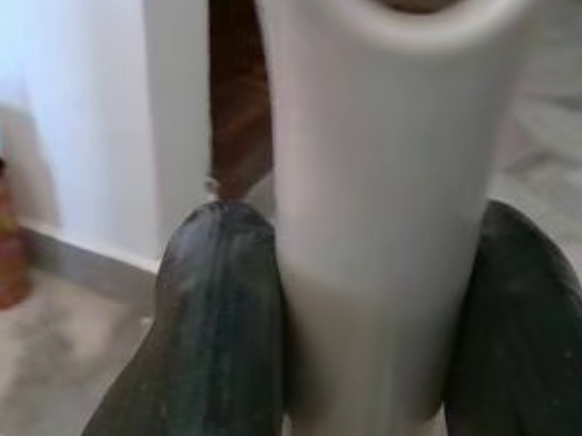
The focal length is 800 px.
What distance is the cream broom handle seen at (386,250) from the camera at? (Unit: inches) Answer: Approx. 2.8 in.
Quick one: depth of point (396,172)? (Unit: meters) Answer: Approx. 0.066 m.
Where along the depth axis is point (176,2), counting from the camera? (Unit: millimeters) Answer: Approx. 984 mm.
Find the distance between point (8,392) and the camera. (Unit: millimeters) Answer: Approx. 1072 mm.
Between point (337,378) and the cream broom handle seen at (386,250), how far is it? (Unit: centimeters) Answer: Approx. 1.8 cm.
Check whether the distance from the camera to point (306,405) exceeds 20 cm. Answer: No.
